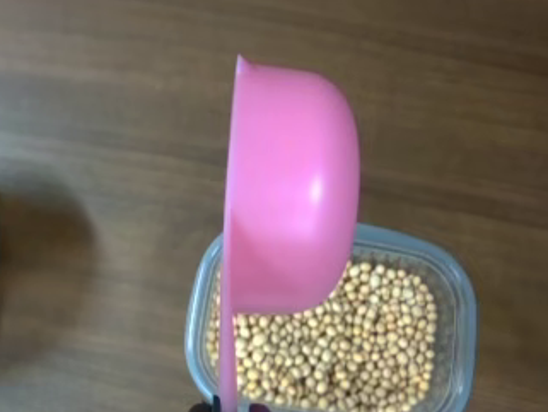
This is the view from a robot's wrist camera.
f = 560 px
please estimate depth for the point at (106, 45)
Answer: 17.7 inches
please estimate depth for the point at (454, 14)
Answer: 17.8 inches
please estimate depth for the point at (64, 332)
Answer: 15.1 inches
please estimate depth for the point at (432, 342)
Answer: 13.5 inches
